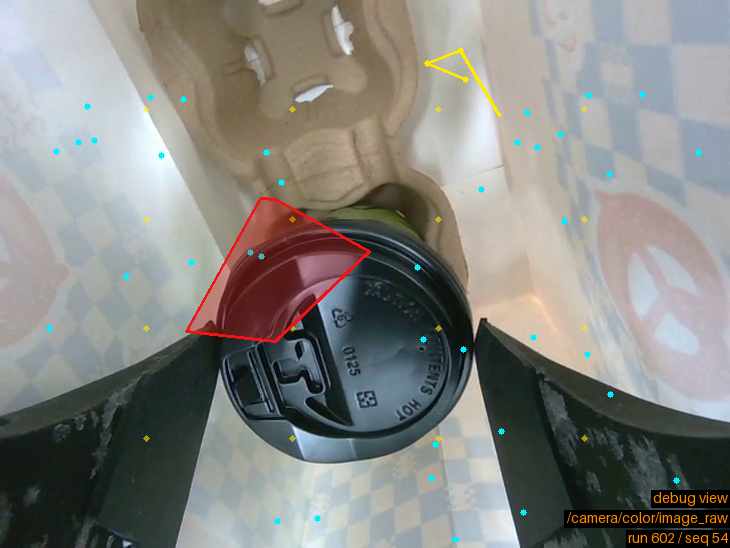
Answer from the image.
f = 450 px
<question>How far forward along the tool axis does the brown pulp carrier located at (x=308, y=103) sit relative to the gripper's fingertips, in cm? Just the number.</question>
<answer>11.6</answer>
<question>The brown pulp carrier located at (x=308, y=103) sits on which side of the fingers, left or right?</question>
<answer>left</answer>
